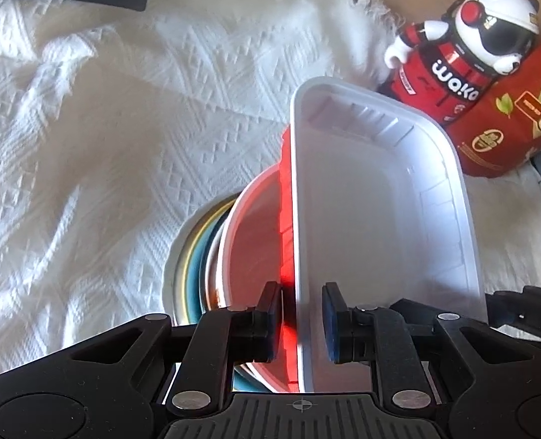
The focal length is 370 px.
Give the depth of point column 249, row 100 relative to the camera. -> From the lens, point column 249, row 100 is about 37.6 centimetres away.
How far off is point column 180, row 300 from whoever took this picture? -> Looking through the camera, point column 180, row 300 is about 22.6 centimetres away.
Checking: how far is the white textured cloth at pixel column 50, row 132 from my camera right now? -> The image puts the white textured cloth at pixel column 50, row 132 at a depth of 24.9 centimetres.
